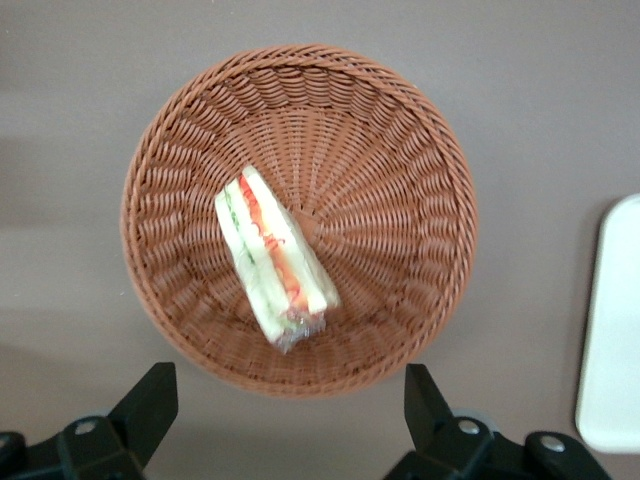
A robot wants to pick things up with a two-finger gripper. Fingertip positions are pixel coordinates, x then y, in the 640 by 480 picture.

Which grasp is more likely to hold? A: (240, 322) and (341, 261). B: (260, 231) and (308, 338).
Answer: A

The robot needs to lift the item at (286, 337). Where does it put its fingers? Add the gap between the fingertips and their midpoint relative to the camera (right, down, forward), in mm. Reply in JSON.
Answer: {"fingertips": [[229, 310], [336, 256]], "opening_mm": 88, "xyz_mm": [-30, 28, 280]}

